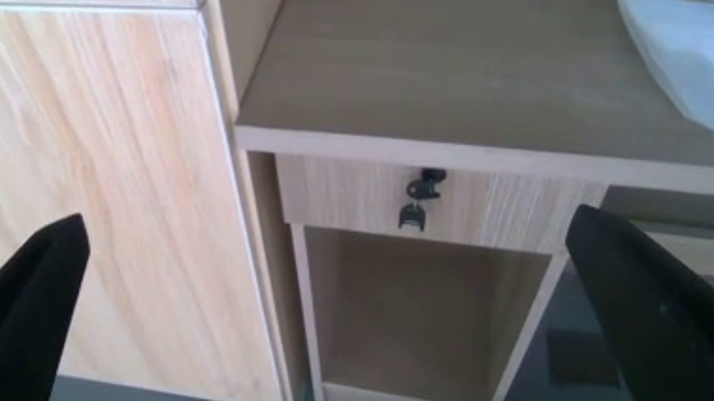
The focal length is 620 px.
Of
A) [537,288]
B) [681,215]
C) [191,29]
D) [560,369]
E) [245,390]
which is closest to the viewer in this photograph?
[191,29]

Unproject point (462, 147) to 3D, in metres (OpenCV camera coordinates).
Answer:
(0.074, -0.037, 0.465)

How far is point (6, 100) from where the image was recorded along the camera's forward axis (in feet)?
1.47

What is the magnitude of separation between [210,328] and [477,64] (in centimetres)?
39.5

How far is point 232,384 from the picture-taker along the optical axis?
78.3 cm

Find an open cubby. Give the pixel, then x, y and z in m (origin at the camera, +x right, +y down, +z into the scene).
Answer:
[421, 315], at (0.094, 0.174, 0.933)

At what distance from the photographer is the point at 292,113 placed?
0.47 m

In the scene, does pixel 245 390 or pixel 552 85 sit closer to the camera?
pixel 552 85

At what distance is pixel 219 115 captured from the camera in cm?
44.6

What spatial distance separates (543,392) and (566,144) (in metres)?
0.63

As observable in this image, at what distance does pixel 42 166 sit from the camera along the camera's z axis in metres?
0.50

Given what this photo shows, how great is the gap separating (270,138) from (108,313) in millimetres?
349

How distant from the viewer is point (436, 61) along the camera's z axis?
52.3 cm

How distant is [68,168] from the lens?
1.632 ft

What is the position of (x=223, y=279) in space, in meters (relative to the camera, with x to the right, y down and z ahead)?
(-0.134, 0.080, 0.600)

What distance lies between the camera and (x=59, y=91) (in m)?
0.44

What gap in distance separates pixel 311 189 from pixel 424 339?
46.3 cm

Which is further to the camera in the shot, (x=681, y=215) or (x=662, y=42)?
(x=681, y=215)
